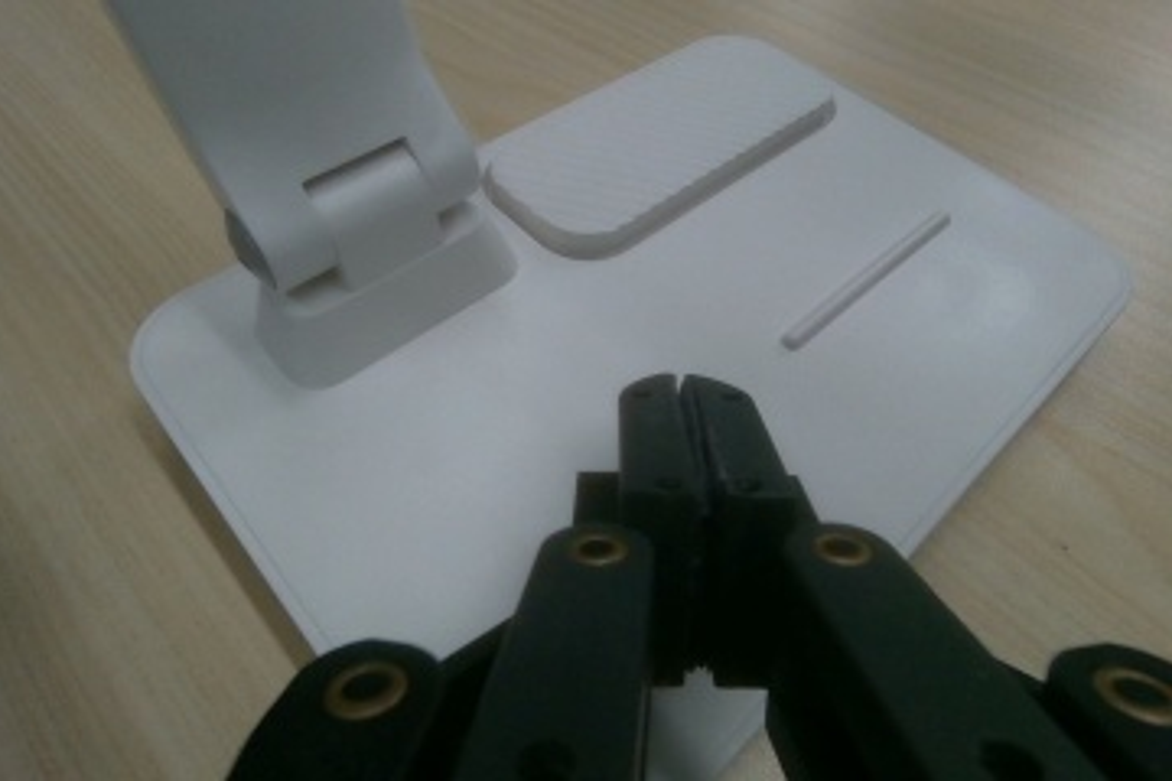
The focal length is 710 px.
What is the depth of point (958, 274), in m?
0.145
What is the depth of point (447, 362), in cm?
12.6
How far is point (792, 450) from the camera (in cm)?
12.0
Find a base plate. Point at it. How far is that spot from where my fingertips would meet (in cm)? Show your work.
Where the fingertips would meet: at (670, 432), depth ~ 11.2 cm
Base plate: at (389, 479), depth ~ 11.3 cm
Forward = object depth - fingertip depth = 11.3 - 11.2 = 0.1 cm
Right of the fingertips ~ -4.5 cm
Down from the fingertips ~ 0.8 cm
Distance = sqrt(forward**2 + right**2 + down**2) = sqrt(0.1**2 + (-4.5)**2 + 0.8**2) = 4.6 cm
